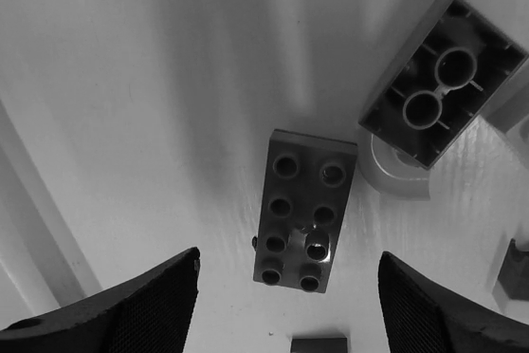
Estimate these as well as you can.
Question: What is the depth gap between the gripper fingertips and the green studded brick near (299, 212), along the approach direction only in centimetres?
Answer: 0.7

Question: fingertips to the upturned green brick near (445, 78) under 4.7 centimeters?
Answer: nope

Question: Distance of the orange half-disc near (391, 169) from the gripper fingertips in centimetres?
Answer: 5.5

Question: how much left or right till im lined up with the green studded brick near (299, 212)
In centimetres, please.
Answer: 0.5 right

